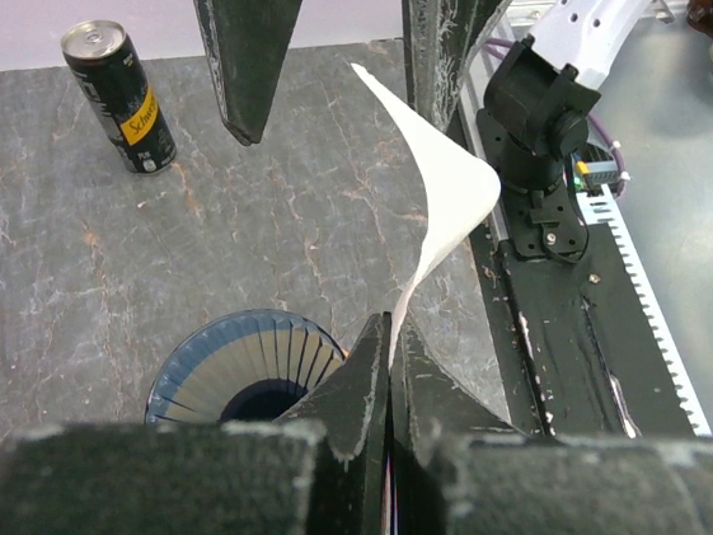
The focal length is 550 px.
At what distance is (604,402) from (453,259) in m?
0.181

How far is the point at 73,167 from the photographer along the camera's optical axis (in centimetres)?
60.7

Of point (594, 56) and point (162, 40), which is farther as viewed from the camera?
point (162, 40)

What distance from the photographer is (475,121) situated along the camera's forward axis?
0.589 m

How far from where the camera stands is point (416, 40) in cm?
12.7

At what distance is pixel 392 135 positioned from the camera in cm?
60.8

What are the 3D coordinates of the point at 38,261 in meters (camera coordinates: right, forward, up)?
(-0.302, 0.545, 0.006)

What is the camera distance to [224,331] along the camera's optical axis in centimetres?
28.3

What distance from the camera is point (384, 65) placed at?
2.201ft

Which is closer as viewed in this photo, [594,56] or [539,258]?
[594,56]

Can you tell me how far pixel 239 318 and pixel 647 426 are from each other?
338 millimetres

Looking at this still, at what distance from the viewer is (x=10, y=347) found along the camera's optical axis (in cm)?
49.9

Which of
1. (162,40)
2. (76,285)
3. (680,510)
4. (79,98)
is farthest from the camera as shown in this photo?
(162,40)

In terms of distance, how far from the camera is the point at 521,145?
49.4 centimetres

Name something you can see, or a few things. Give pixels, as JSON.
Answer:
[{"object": "white coffee filter", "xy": [442, 193]}]

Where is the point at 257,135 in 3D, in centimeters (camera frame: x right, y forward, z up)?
(-2.9, 16.6, 4.0)

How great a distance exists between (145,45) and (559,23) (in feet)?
1.769

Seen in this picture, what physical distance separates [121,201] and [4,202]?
0.120m
